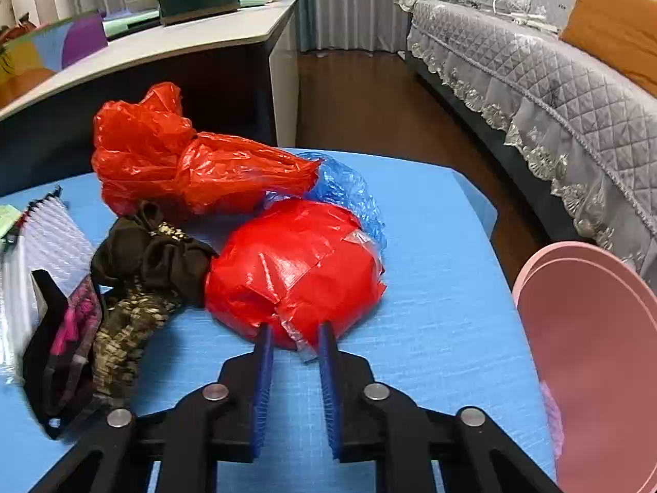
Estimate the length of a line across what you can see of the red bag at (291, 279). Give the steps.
Real span ~ 7.6 cm
Opposite edges: (225, 324), (362, 232)
Span in pixels = sqrt((362 - 225)**2 + (324 - 232)**2) = 165 px
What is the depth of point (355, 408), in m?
0.07
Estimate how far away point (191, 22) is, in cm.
35.2
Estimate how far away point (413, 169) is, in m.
0.23
